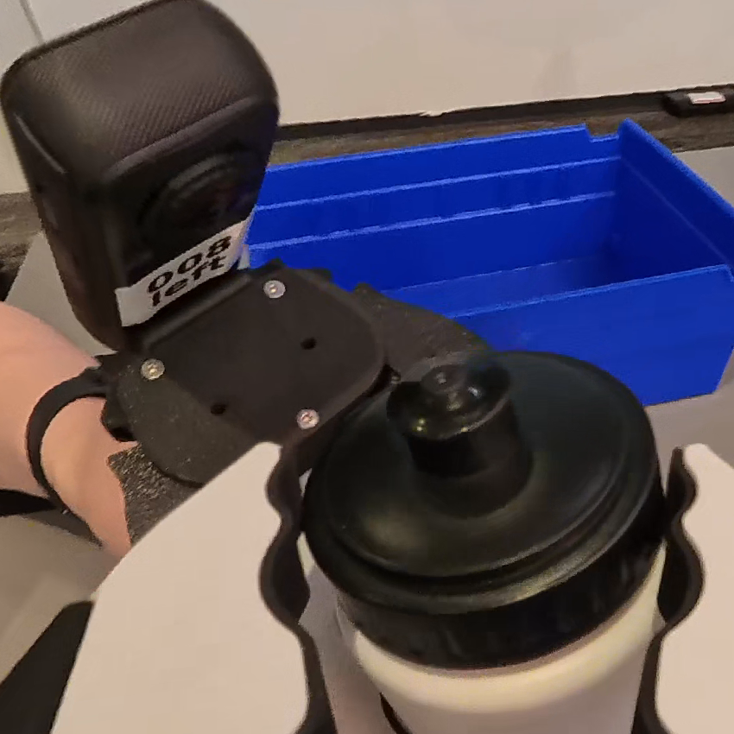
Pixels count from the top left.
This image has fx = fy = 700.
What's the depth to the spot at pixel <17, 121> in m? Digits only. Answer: 0.133
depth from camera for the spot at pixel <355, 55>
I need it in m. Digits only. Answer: 2.813
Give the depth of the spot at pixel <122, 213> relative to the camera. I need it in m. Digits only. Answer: 0.142
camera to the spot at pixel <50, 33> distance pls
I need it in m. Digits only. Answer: 2.731
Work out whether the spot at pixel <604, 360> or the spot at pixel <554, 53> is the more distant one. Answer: spot at pixel <554, 53>
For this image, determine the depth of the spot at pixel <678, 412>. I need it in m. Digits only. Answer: 0.415
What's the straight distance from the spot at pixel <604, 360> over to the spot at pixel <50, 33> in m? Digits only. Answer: 2.784
